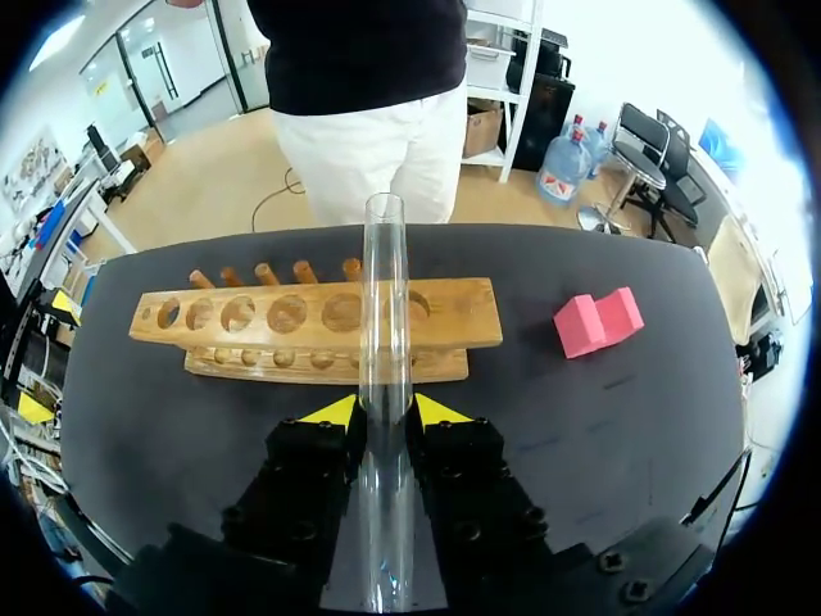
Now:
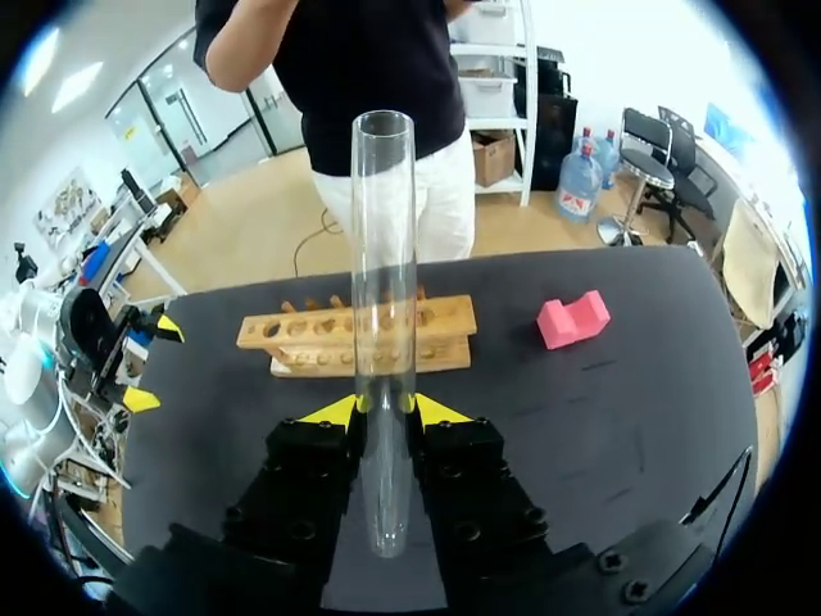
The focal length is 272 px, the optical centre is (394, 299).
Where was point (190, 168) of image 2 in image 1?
[158, 124]
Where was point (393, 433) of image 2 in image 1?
moved
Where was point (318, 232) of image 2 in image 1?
[280, 191]
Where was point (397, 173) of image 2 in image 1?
moved
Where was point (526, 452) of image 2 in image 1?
[533, 496]
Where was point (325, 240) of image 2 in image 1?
[286, 199]
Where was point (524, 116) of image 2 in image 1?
[516, 91]
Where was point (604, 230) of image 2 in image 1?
[585, 218]
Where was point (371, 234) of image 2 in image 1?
moved
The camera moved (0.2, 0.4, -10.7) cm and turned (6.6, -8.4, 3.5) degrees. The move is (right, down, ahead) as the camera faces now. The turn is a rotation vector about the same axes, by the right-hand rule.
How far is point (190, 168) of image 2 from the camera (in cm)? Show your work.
Same point in image 1: (158, 124)
Lens distortion: too large to triangulate
Estimated depth ≈ 302.1 cm
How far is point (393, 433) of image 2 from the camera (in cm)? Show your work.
Same point in image 1: it moved, so can't triangulate
Estimated depth ≈ 9.0 cm
